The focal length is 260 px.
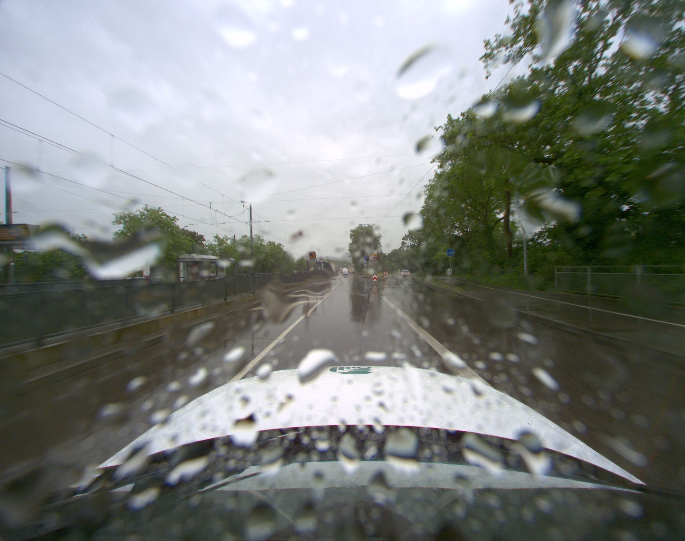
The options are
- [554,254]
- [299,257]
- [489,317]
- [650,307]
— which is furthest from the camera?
[299,257]

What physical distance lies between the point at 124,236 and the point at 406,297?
41664 mm

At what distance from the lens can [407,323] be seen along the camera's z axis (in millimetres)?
7149

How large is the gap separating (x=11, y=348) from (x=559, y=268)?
19.1 m

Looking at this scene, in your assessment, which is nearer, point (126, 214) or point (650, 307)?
point (650, 307)

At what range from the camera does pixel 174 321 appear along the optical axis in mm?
6658

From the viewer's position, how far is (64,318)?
427 cm

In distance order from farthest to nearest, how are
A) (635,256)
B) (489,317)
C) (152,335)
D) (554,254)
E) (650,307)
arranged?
(554,254)
(635,256)
(650,307)
(489,317)
(152,335)

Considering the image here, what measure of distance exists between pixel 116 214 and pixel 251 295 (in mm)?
40172

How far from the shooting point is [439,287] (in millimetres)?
19854

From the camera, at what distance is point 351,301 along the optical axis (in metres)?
29.3

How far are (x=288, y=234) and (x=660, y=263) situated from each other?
85.7ft

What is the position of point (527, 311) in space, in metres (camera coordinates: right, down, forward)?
(5.83, 1.36, 8.30)

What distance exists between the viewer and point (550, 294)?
12.2 m

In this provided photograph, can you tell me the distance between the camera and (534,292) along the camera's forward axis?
42.4 feet

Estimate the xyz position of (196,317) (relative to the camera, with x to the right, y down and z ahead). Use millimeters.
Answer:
(-4485, 1433, 7637)

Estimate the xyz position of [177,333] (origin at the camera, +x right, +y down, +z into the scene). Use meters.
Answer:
(-4.07, 1.53, 6.14)

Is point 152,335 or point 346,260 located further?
point 346,260

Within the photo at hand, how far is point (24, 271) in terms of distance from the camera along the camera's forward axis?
25.1 metres

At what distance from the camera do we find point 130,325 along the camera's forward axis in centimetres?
541

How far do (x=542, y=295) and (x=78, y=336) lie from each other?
15.4 m

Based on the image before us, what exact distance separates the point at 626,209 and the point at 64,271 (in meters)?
46.2

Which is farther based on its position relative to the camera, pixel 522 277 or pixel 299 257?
pixel 299 257
